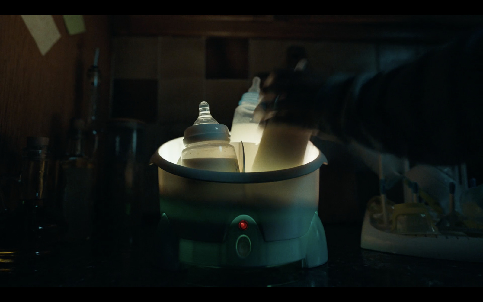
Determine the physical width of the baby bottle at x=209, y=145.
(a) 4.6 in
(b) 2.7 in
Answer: b
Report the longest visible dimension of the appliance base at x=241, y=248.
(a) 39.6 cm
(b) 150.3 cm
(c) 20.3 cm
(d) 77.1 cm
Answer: c
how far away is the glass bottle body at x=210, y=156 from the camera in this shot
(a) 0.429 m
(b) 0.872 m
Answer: a
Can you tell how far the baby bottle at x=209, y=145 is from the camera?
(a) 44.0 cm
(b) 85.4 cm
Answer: a
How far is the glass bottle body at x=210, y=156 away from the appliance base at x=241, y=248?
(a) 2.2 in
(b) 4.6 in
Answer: b
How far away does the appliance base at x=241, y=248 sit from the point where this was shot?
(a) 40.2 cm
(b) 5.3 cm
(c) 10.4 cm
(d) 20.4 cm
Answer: a
